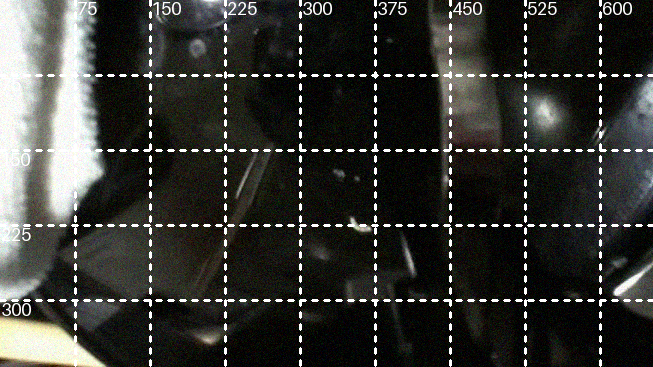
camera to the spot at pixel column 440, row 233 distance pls 15.5 cm
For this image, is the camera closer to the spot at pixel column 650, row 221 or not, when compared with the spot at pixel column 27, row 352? Yes
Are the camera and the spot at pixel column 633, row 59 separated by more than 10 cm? Yes
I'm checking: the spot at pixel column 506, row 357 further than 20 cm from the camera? No
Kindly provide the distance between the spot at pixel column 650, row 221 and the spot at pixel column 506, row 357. 9.0 cm
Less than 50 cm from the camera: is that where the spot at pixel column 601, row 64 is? Yes
